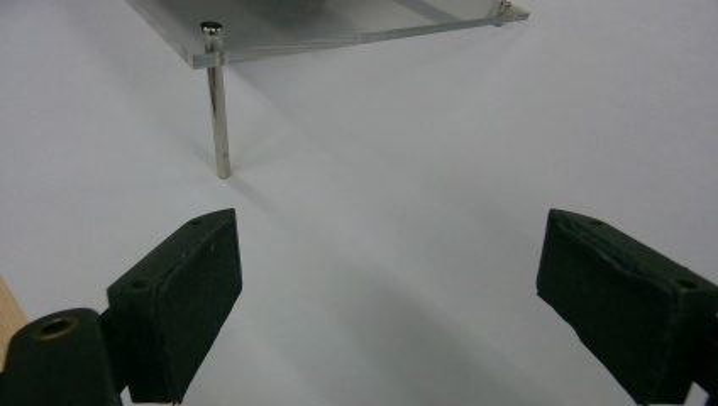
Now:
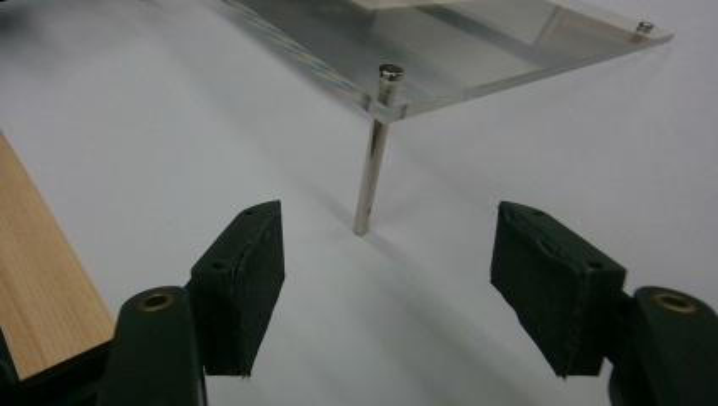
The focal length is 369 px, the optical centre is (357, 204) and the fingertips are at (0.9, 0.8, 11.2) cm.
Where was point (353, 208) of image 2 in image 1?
[213, 153]
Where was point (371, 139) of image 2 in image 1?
[211, 88]
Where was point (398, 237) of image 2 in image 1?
[261, 182]
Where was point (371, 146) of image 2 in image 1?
[211, 95]
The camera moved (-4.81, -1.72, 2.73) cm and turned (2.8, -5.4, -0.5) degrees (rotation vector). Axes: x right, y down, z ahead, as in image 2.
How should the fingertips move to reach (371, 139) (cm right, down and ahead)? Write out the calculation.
In image 1: (211, 88)
Lens distortion: small
With the camera's turn undone = (211, 88) rotated by (-2.8, 5.4, 0.5) degrees = (252, 110)
Disparity in x = 252 - 371 = -119 px
Pixels from centre = 252 - 357 = -105 px
Depth = (focal length × move right - pixels from centre × move ahead) / disparity = (369 × (-4.81) - (-105) × 2.73) / (-119) = (-1774.89 - (-286.65)) / (-119) = -1488.24 / (-119) = 12.5 cm
Right of the camera = (x - centre x) × depth / focal length = (371 - 357) × 12.5 / 369 = 0.5 cm
Down from the camera = (y - centre y) × depth / focal length = (139 - 204) × 12.5 / 369 = -2.2 cm
Offset = (right, down, depth) - fingertips = (0.5, -2.2, 12.5) - (0.9, 0.8, 11.2) = (-0.4, -3.0, 1.3) cm
Would closing now pinch that exact spot? no
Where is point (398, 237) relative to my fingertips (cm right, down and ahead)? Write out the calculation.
In image 1: (261, 182)
Lens distortion: small
With the camera's turn undone = (261, 182) rotated by (-2.8, 5.4, 0.5) degrees = (298, 200)
Disparity in x = 298 - 398 = -100 px
Pixels from centre = 298 - 357 = -59 px
Depth = (focal length × move right - pixels from centre × move ahead) / disparity = (369 × (-4.81) - (-59) × 2.73) / (-100) = (-1774.89 - (-161.07)) / (-100) = -1613.82 / (-100) = 16.1 cm
Right of the camera = (x - centre x) × depth / focal length = (398 - 357) × 16.1 / 369 = 1.8 cm
Down from the camera = (y - centre y) × depth / focal length = (237 - 204) × 16.1 / 369 = 1.4 cm
Offset = (right, down, depth) - fingertips = (1.8, 1.4, 16.1) - (0.9, 0.8, 11.2) = (0.9, 0.6, 4.9) cm
Would closing now pinch that exact spot? no
